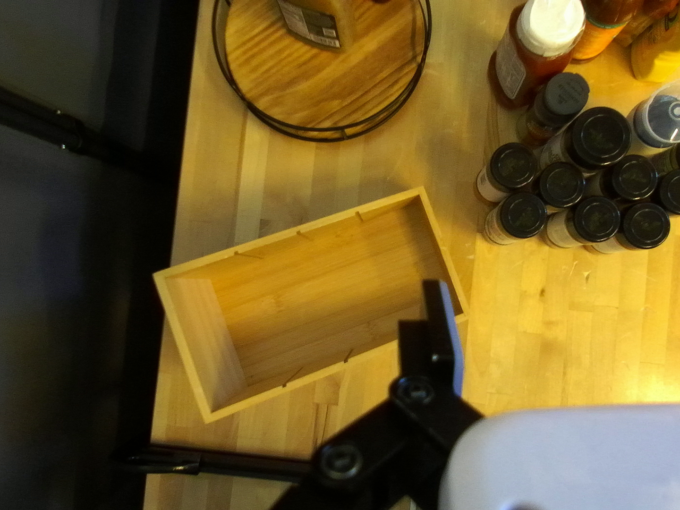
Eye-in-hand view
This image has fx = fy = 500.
Q: distance from camera to the box located at (306, 228) (inches)?
A: 19.4
Q: How far back from the lens is the label located at (512, 74) (inches)?
A: 19.9
Q: Pick the farther one: point (76, 323) or point (591, 208).
A: point (76, 323)
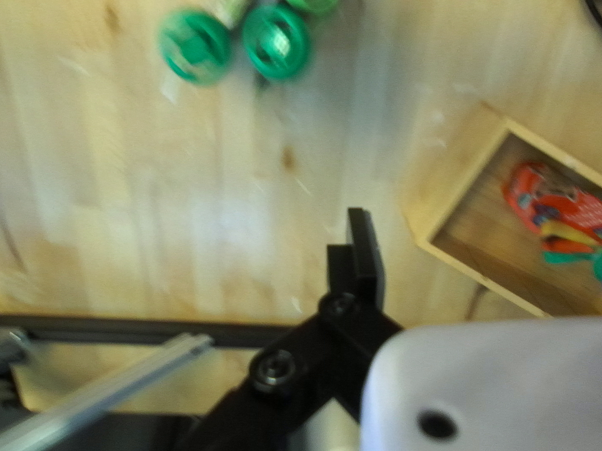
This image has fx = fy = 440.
Q: distance from camera to point (388, 85) (inches)?
A: 14.5
Q: How far back from the lens is the red pouch located at (564, 205) (inches)?
A: 13.4
Q: Pick the farther one: point (279, 241) or point (457, 399).
A: point (279, 241)
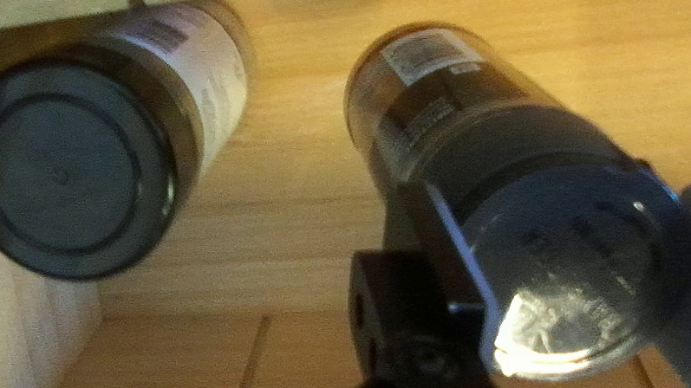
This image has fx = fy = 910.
Q: distance from camera to the dark-capped spice jar located at (571, 268) (inches)?
A: 6.4
Q: How far back from the lens is point (110, 85) (inches)?
A: 7.7
Q: Pick the farther one: point (466, 139) or point (69, 290).
A: point (69, 290)
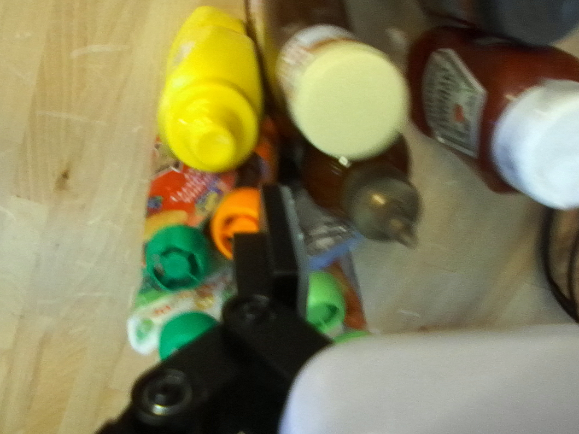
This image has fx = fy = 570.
Q: distance from camera to the cream-capped brown bottle located at (343, 98) (inches)?
A: 7.2
Q: How far back from the lens is the white-capped red bottle located at (563, 141) (inches)?
A: 10.2
Q: Pick the farther one: the yellow bottle located at (209, 93) or point (323, 122).
A: yellow bottle located at (209, 93)
